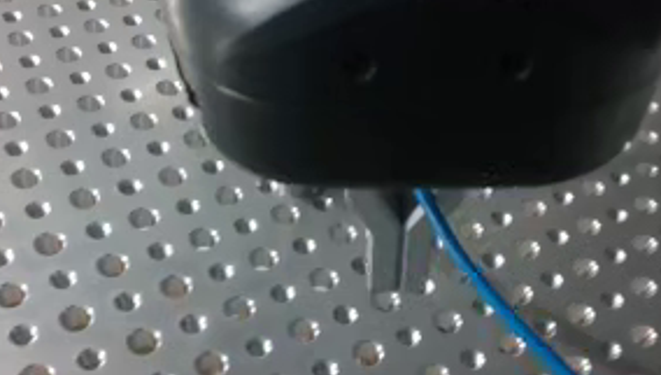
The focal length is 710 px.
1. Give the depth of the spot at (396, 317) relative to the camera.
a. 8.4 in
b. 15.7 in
a
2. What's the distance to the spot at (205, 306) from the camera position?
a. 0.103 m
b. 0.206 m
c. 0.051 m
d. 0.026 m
b
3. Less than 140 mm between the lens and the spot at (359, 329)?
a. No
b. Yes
a
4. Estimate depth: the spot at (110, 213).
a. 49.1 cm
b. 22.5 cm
b
